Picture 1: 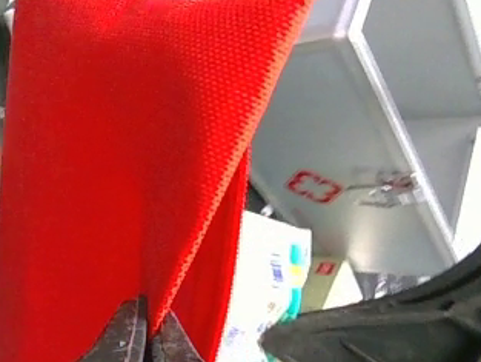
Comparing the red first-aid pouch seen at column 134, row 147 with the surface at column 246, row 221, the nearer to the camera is the red first-aid pouch seen at column 134, row 147.
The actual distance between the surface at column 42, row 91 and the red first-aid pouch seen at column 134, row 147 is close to 4.0 centimeters.
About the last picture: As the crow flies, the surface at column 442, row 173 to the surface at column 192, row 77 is 42.6 centimeters.
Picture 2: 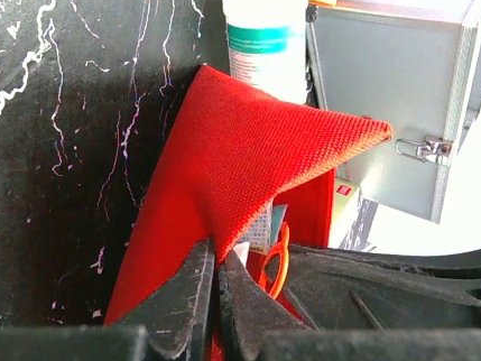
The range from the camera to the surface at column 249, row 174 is 13.4 centimeters.
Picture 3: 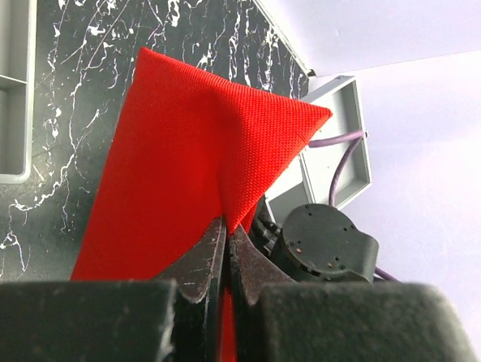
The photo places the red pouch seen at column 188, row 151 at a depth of 15.7 centimeters.
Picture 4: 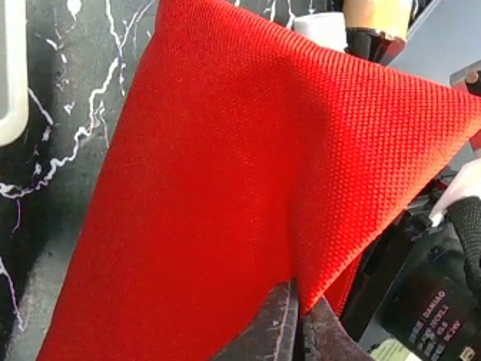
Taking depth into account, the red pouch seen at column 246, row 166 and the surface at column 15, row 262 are 13.3 centimeters apart.
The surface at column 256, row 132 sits 15.6 centimeters from the camera.
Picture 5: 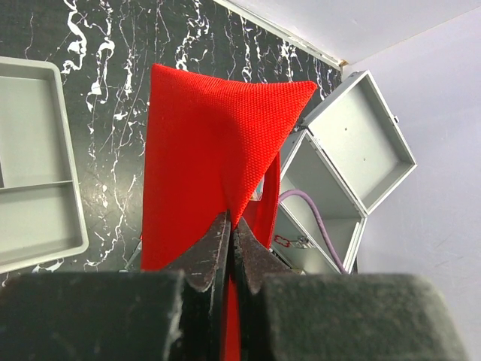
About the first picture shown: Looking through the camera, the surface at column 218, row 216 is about 17.8 centimeters away.
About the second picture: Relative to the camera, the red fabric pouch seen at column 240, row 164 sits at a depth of 13.8 centimeters.
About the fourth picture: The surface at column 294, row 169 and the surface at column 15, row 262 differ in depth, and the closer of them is the surface at column 294, row 169.
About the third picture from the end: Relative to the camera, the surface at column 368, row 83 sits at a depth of 91.1 centimeters.
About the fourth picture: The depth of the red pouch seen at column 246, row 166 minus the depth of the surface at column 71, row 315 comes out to -4.3 centimeters.
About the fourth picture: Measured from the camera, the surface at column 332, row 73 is 14.7 centimeters away.
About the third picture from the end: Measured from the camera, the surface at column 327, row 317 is 3.2 centimeters away.
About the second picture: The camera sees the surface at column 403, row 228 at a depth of 77.7 centimeters.
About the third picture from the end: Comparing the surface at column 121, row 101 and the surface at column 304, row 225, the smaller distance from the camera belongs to the surface at column 304, row 225.
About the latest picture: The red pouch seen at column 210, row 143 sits 14.8 centimeters from the camera.
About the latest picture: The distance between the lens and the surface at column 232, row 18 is 61.8 centimeters.
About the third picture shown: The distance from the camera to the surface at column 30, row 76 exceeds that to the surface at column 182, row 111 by 10.9 centimeters.
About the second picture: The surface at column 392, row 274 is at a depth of 17.5 centimeters.
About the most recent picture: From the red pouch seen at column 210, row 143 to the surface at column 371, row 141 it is 57.6 centimeters.
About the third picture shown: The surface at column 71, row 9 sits 33.6 centimeters from the camera.
